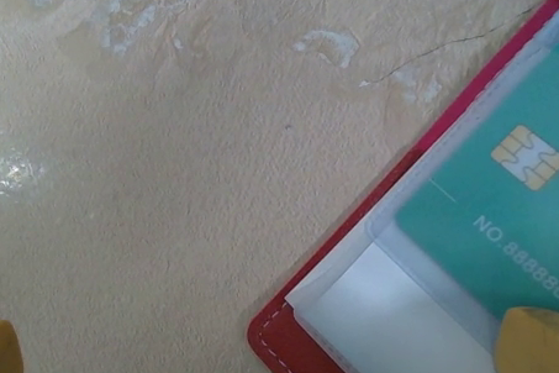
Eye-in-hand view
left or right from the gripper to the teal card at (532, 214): right
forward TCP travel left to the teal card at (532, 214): 0.9 centimetres
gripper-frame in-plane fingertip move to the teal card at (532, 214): 5.4 centimetres right, 2.2 centimetres up
